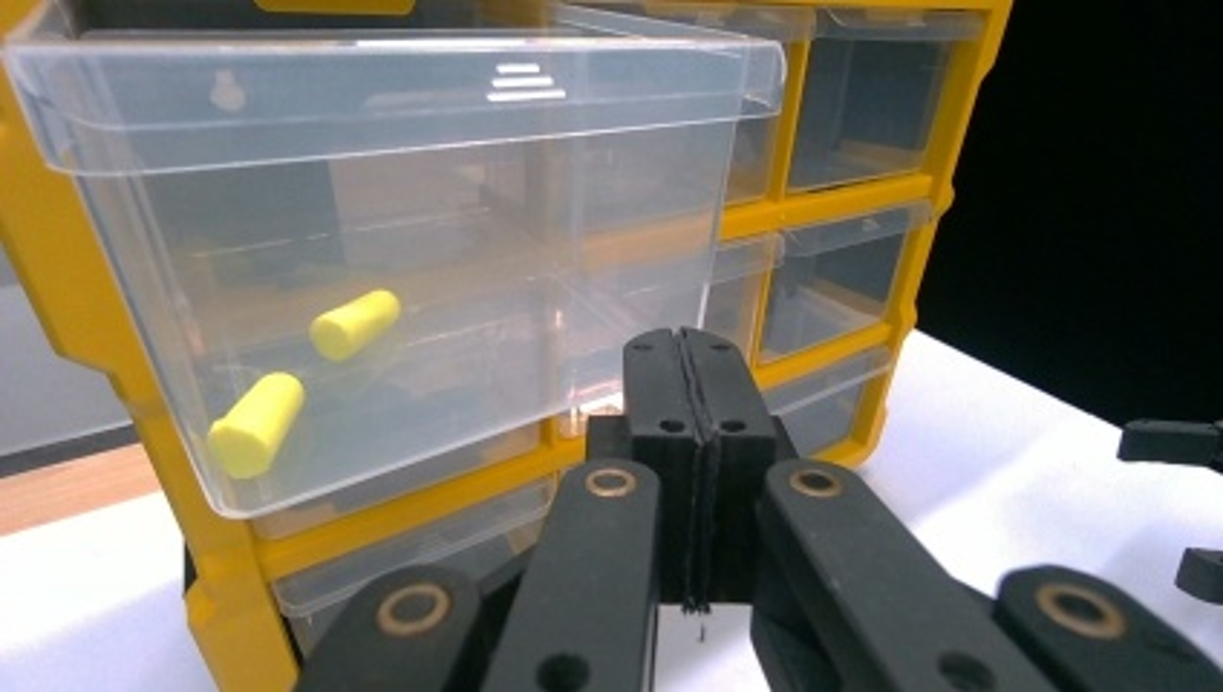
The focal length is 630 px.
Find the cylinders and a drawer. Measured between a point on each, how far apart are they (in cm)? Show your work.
Cylinders: pixel (353, 321), depth: about 10.7 cm
Drawer: pixel (434, 217), depth: about 10.7 cm
Offset in the image plane: about 2.3 cm
Depth offset = 10.7 - 10.7 = 0.0 cm
Total distance = sqrt(offset in the image plane^2 + depth offset^2) = sqrt(2.3^2 + 0.0^2) = 2.3 cm
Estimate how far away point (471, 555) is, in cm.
29.0
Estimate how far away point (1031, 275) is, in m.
1.166
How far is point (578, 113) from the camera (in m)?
0.100
